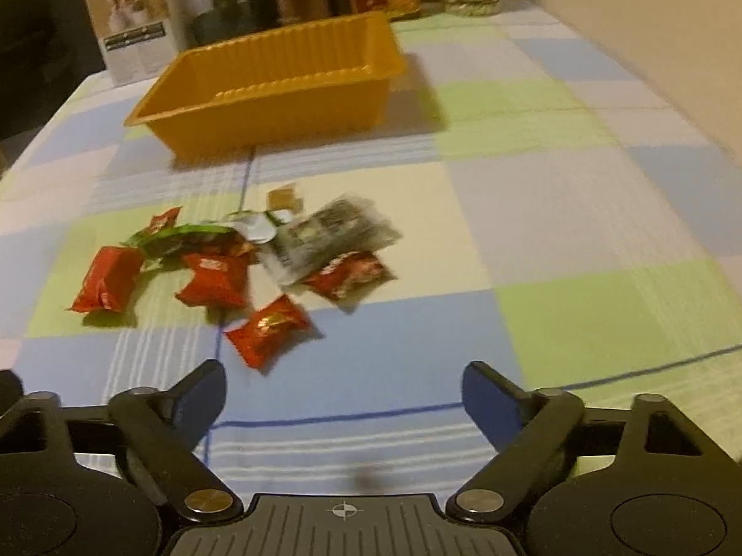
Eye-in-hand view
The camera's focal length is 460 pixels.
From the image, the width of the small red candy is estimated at 3.0 cm.
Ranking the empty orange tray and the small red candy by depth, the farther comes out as the empty orange tray.
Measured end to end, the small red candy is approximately 4.7 cm.
